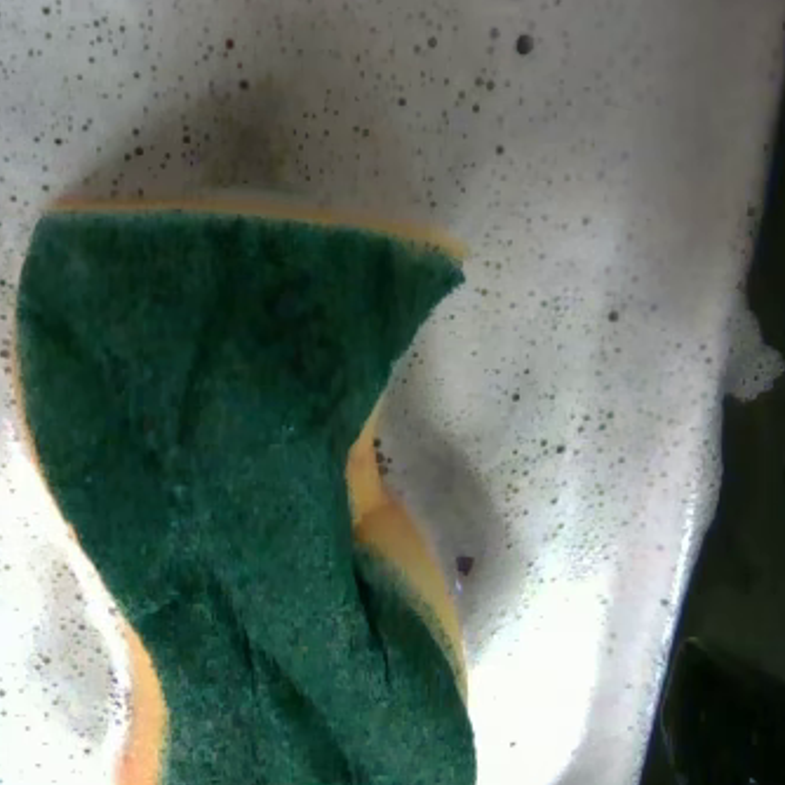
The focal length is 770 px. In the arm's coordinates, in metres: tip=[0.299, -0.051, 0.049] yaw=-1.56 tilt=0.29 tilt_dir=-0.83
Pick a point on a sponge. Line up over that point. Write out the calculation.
Sponge: at (229, 379)
Going straight down, the gripper lands at: (252, 575)
Gap right in the picture: about -0.003 m
Gap up in the picture: about 0.033 m
Picture right, in the arm's axes = (cos(yaw), sin(yaw)) = (cos(-1.56), sin(-1.56)) = (0.011, -1.000)
Picture up, in the arm's axes = (-sin(yaw), cos(yaw)) = (1.000, 0.011)
Move = gap right * picture right + gap up * picture up = -0.003 * (0.011, -1.000) + 0.033 * (1.000, 0.011) = (0.033, 0.003) m
Goal = tip + move = (0.299, -0.051) + (0.033, 0.003) = (0.332, -0.048) m
Distance to move = sqrt(0.033^2 + 0.003^2) = 0.033 m
Lined up before moving (within 0.02 m)? 0.033 >= 0.02, so no
